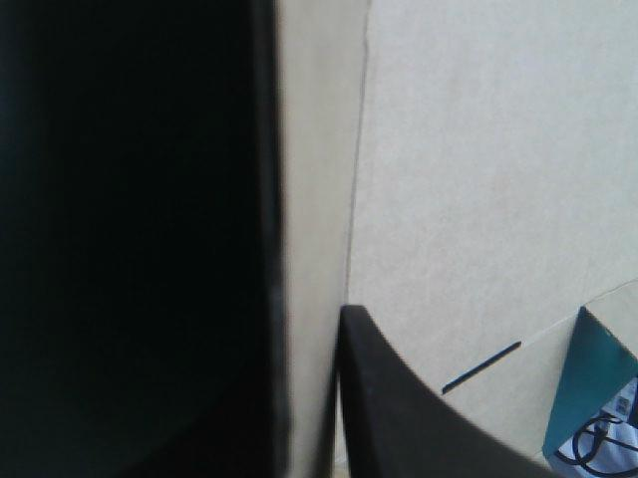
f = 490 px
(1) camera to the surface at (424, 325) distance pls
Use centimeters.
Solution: 18.6
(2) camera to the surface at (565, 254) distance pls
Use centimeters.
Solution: 24.8
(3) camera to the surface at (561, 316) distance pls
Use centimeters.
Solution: 26.8
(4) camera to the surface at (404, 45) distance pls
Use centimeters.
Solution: 13.8
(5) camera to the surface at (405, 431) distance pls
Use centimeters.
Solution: 6.8
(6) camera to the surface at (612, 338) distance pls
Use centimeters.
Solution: 27.2
